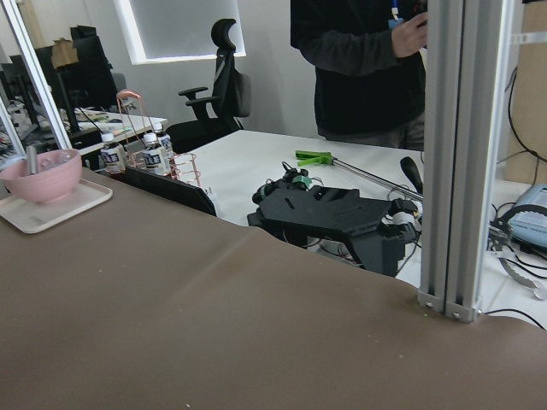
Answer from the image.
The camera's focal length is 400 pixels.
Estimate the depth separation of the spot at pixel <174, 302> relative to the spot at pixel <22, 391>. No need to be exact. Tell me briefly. Around 106 millimeters deeper.
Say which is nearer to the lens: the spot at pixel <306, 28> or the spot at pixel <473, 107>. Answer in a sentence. The spot at pixel <473, 107> is nearer.
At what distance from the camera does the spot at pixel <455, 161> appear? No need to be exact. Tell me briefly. Somewhere near 393 millimeters.
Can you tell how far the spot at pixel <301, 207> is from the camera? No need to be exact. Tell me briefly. Close to 745 millimeters.
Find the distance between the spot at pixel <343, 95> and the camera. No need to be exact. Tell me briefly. Somewhere near 1304 millimeters.
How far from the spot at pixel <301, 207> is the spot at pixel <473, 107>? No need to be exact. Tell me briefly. About 420 millimeters apart.
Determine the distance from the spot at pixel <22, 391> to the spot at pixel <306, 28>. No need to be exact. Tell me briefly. approx 1129 millimeters
